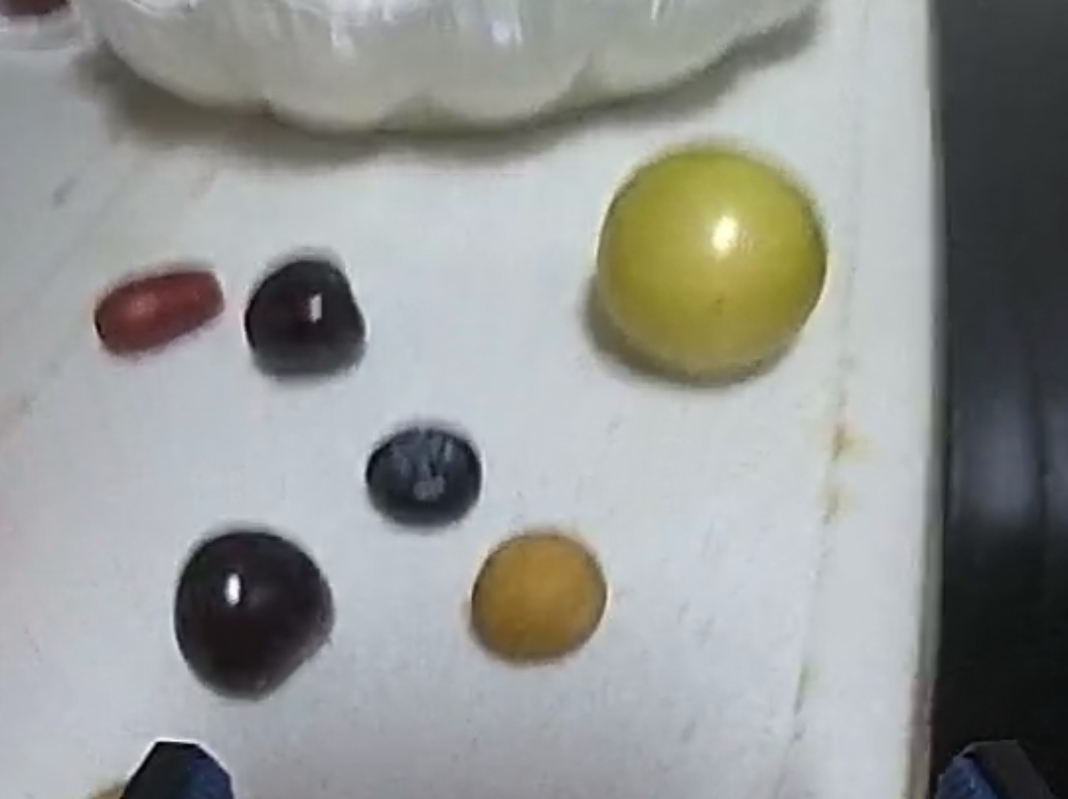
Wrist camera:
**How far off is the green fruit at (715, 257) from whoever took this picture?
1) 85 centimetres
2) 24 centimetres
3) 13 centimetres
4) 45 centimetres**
2

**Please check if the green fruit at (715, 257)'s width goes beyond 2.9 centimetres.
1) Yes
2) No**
1

